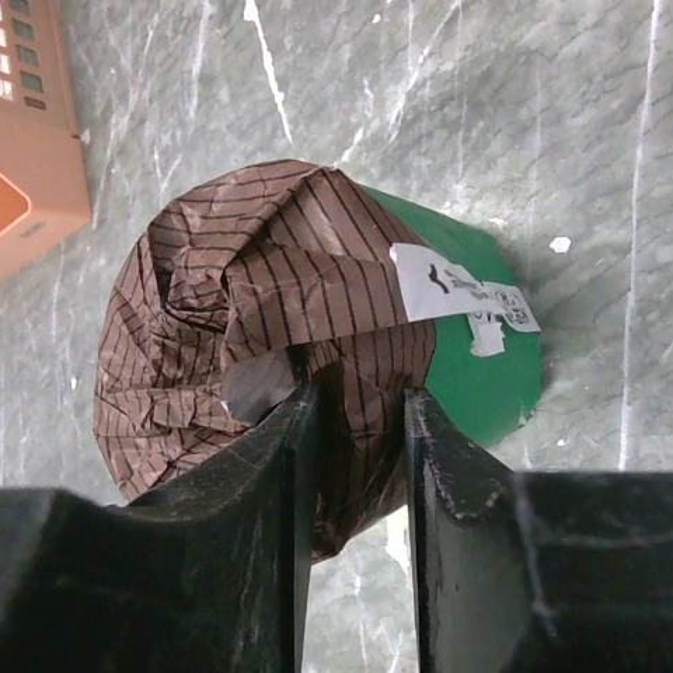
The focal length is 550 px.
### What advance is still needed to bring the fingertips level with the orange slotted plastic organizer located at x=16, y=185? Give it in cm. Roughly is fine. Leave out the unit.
22

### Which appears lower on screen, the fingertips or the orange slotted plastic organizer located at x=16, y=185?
the fingertips

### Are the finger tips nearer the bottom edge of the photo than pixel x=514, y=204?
yes

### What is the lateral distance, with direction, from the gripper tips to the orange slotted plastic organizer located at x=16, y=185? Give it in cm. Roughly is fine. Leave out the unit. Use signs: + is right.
-24

